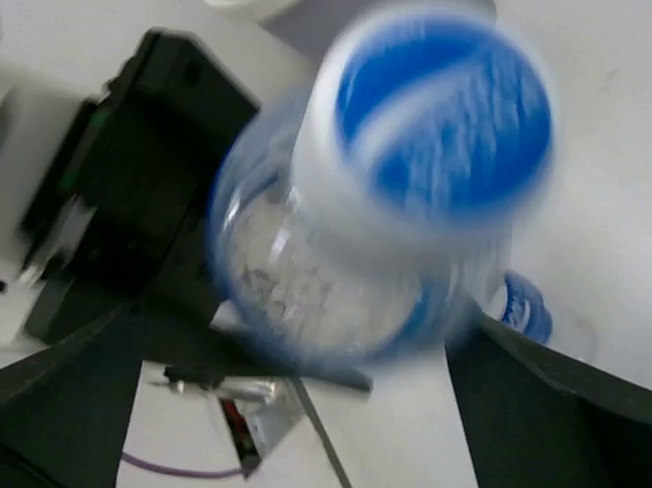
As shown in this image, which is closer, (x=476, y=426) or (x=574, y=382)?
(x=574, y=382)

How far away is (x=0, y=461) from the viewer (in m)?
0.076

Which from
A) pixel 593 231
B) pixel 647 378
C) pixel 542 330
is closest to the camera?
pixel 542 330

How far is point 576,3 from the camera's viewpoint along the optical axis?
0.577 meters

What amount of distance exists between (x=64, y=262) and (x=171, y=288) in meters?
0.043

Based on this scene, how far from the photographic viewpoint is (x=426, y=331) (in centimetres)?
12.0

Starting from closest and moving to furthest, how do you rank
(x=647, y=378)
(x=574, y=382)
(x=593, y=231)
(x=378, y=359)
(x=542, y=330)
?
(x=574, y=382) < (x=378, y=359) < (x=542, y=330) < (x=647, y=378) < (x=593, y=231)

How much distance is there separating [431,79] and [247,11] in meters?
0.465

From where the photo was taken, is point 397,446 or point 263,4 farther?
point 397,446

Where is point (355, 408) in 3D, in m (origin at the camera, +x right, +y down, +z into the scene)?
(0.033, 0.184, 0.599)

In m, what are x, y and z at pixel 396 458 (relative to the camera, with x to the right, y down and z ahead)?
(0.071, 0.217, 0.544)

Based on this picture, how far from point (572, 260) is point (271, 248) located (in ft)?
1.442

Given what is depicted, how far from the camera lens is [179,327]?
0.173 m

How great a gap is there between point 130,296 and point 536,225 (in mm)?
440

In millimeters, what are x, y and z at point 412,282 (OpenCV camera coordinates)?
(18, 8, 113)

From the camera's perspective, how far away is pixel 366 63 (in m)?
0.100

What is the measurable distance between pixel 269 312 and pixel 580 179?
18.52 inches

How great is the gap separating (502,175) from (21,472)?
0.312ft

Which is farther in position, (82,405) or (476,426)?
(476,426)

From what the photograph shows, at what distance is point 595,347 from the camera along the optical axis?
454 mm

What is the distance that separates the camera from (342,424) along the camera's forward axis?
0.604 meters

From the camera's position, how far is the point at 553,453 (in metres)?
0.087

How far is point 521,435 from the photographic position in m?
0.100
